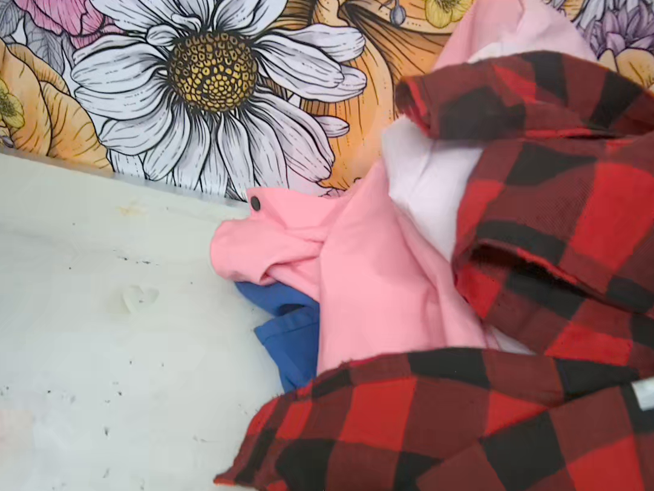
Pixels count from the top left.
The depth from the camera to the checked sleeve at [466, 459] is 18.7 centimetres.
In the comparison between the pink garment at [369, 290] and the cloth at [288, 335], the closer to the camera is the pink garment.
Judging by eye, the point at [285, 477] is 22.4 centimetres from the camera.
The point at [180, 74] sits 48.6 centimetres from the camera.
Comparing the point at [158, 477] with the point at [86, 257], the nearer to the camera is the point at [158, 477].
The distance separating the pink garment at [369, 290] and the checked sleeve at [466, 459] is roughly 12.4 centimetres.
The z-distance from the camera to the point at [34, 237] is 41.5 centimetres.
